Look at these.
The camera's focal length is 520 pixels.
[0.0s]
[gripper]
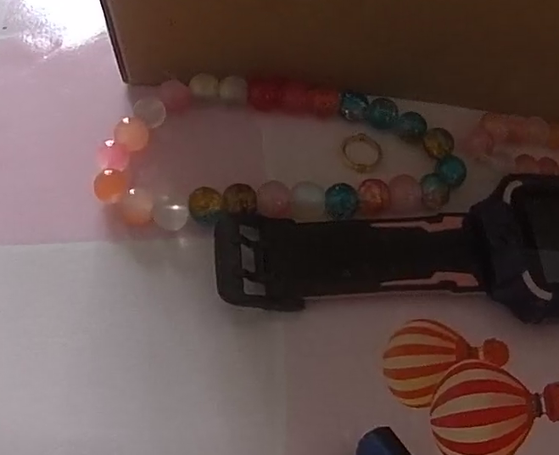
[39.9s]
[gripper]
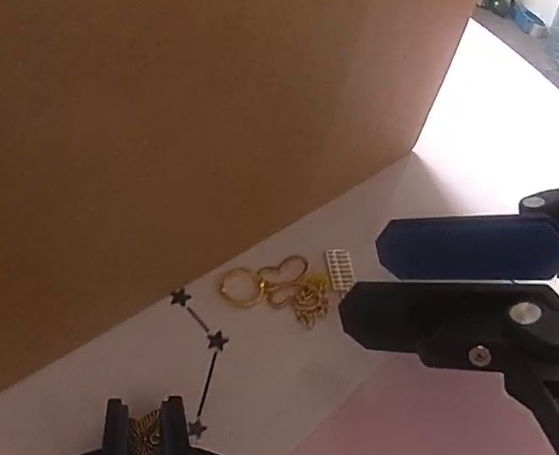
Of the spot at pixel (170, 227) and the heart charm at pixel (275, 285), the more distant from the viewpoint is the heart charm at pixel (275, 285).
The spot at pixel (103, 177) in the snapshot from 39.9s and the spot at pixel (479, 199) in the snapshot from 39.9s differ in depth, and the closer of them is the spot at pixel (103, 177) in the snapshot from 39.9s.
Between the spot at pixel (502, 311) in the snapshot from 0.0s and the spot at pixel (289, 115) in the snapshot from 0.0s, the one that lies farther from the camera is the spot at pixel (289, 115) in the snapshot from 0.0s.
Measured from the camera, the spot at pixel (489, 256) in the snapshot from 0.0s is 0.132 metres away.
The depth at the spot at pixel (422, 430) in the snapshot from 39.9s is 0.129 metres.
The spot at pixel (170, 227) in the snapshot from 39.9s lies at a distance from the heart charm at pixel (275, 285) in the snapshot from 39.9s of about 0.045 metres.
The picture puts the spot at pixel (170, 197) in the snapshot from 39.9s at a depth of 0.104 metres.
